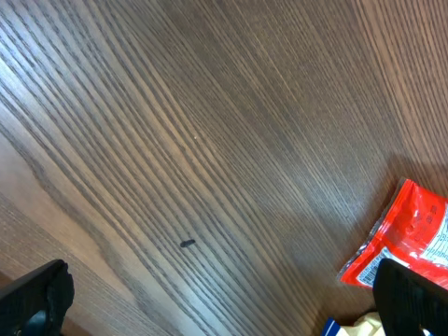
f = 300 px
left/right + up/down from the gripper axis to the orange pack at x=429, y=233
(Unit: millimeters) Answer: right by 164, then down by 79
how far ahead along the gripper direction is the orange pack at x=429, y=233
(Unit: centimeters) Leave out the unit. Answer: 12.1
